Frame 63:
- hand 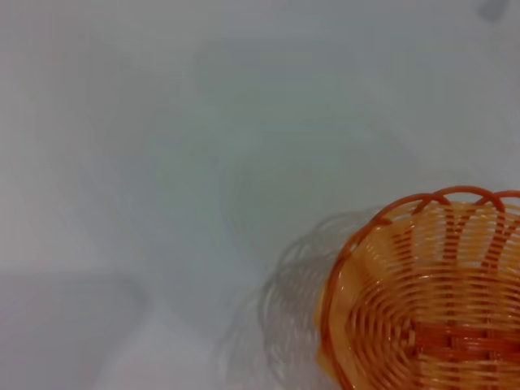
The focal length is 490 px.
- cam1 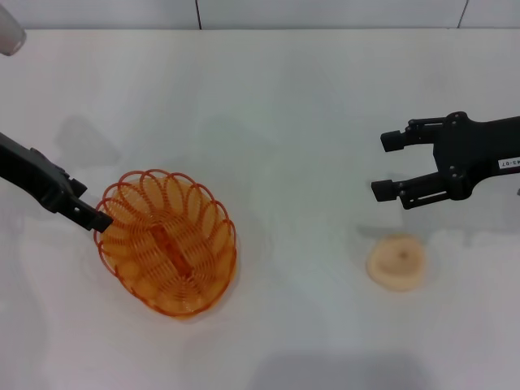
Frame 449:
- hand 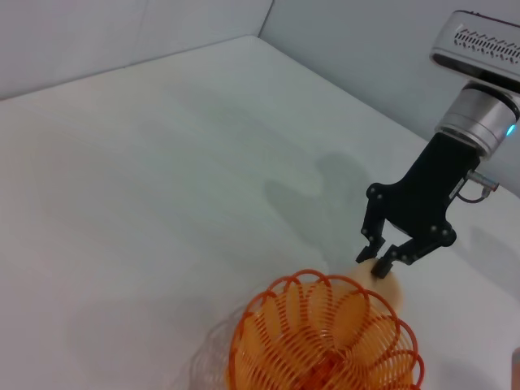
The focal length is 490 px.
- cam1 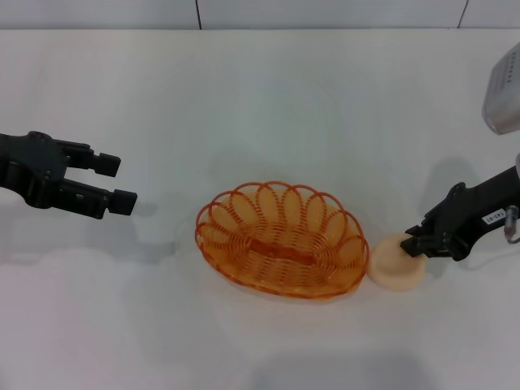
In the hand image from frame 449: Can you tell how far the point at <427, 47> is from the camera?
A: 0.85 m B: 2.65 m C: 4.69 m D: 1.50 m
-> A
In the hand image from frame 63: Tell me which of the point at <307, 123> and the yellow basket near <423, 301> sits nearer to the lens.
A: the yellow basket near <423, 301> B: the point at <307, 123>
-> A
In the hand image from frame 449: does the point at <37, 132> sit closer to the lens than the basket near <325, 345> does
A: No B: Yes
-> A
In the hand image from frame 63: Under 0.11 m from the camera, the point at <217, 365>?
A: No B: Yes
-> A
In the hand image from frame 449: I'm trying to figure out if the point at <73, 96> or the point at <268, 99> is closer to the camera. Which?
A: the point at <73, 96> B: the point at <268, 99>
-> A
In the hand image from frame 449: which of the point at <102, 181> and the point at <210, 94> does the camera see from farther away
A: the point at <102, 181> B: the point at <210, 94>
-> B
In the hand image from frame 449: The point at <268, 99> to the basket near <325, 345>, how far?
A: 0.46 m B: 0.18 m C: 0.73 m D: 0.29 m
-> A
